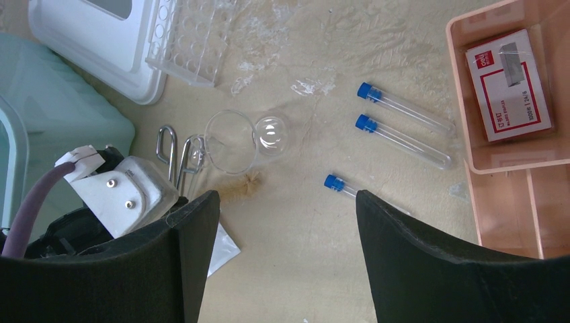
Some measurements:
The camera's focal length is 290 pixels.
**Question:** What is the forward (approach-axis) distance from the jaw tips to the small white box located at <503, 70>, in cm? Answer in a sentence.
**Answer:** The approach-axis offset between the TCP and the small white box located at <503, 70> is 9.6 centimetres.

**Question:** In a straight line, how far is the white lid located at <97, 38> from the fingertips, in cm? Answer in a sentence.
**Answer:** The straight-line distance between the gripper tips and the white lid located at <97, 38> is 39.5 centimetres.

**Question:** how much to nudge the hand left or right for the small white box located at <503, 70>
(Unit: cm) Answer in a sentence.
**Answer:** The left-right offset of the small white box located at <503, 70> with respect to the end effector is 15.0 centimetres right.

